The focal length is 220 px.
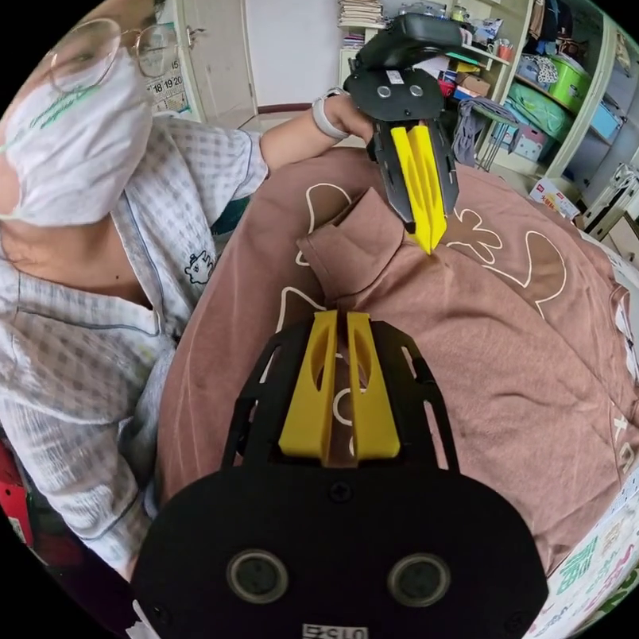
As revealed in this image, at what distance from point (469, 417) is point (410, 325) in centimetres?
9.0

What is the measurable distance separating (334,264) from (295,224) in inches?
3.42

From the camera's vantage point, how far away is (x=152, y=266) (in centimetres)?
20.5

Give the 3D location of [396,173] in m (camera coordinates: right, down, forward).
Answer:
(0.058, -0.113, 0.145)

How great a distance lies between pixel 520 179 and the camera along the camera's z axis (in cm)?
112.3

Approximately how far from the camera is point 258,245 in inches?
8.77

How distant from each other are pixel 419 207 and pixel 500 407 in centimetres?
18.0

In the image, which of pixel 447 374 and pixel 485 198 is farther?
pixel 485 198

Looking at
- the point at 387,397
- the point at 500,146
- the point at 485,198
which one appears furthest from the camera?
the point at 500,146

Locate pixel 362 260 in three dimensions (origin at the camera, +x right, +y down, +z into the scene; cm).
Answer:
(3.5, -4.9, 18.0)

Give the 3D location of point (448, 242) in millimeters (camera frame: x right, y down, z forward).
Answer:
(147, -90, 220)

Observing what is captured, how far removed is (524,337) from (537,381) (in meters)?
0.047

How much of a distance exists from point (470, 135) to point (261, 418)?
189.1 cm

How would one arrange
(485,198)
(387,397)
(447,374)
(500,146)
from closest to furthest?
(387,397) < (447,374) < (485,198) < (500,146)

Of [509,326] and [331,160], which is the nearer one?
[509,326]

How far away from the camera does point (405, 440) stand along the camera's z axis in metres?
0.058

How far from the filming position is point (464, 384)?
0.151 metres

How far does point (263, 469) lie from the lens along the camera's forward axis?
0.163ft

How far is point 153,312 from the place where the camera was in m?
0.213

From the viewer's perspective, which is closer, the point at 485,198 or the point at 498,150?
the point at 485,198

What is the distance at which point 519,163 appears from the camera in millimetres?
1085

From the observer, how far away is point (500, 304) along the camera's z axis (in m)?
0.175

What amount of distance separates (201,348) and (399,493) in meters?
0.185
